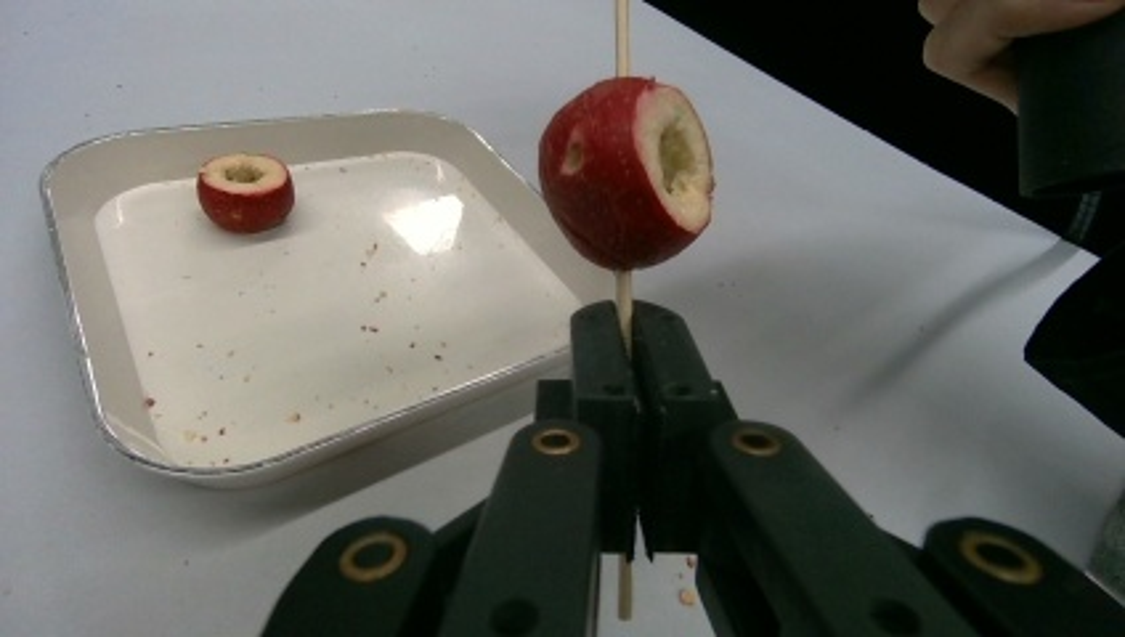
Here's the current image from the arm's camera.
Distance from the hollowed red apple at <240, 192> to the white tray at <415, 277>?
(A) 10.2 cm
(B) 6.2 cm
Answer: B
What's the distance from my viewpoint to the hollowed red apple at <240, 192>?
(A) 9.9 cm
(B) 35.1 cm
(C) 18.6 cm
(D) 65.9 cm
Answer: C
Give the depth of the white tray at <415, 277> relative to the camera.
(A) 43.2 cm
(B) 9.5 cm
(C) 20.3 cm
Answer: C
